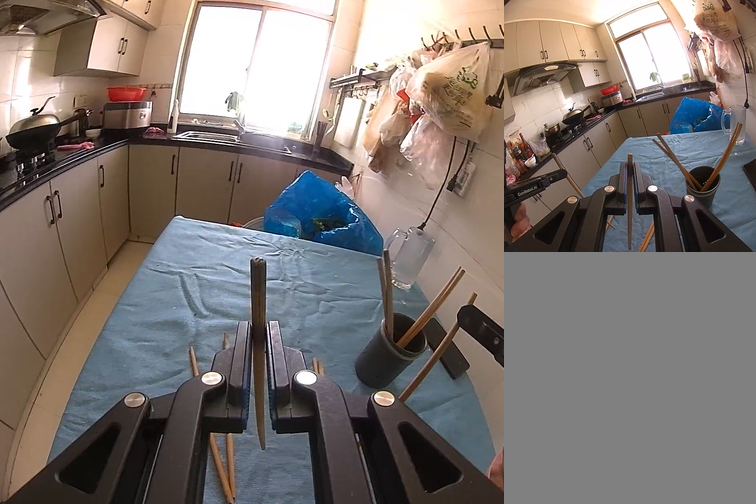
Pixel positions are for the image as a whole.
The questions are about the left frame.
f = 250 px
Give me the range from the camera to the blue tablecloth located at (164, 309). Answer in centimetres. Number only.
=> 38.4
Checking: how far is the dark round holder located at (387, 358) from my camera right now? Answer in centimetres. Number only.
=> 28.6
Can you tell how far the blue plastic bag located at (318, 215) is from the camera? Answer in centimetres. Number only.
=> 93.9
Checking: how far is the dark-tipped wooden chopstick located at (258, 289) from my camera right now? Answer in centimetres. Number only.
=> 10.8
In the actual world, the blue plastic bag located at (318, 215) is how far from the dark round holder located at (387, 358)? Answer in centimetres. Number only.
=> 71.6
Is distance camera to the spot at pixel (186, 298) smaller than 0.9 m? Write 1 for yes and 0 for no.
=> 1
